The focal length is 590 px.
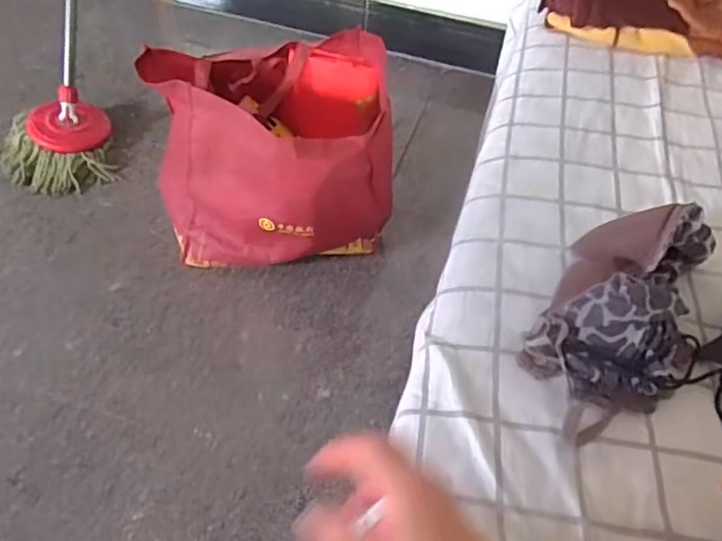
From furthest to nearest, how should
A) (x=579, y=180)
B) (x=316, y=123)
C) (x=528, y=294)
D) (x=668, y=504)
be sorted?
(x=316, y=123) > (x=579, y=180) > (x=528, y=294) > (x=668, y=504)

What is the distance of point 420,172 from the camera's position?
1.37 metres

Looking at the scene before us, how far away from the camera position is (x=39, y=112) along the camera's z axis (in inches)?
54.25

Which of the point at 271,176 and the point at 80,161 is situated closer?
the point at 271,176

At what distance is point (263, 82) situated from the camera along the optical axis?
42.50 inches

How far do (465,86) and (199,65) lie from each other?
0.86 m

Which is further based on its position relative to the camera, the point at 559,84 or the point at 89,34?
the point at 89,34

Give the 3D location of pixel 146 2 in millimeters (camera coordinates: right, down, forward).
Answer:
(-705, -882, 1957)

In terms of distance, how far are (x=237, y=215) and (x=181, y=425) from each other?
1.160 feet

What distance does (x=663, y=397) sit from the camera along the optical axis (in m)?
0.52

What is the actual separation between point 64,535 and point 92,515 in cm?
4.1

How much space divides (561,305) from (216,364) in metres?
0.63

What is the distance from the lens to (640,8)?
0.88 meters

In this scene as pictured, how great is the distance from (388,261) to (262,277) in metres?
0.25

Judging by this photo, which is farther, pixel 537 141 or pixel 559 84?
pixel 559 84

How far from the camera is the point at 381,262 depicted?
1.17 meters

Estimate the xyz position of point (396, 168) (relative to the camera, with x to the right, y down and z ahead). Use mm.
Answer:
(81, -234, 1359)

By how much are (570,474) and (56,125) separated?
1.28 m

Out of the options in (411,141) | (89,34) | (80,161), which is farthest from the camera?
(89,34)

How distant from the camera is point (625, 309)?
524 mm

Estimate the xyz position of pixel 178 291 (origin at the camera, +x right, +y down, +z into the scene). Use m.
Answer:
(-0.335, 0.038, 1.091)

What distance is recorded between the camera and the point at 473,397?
524 millimetres

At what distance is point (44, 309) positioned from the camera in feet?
3.49
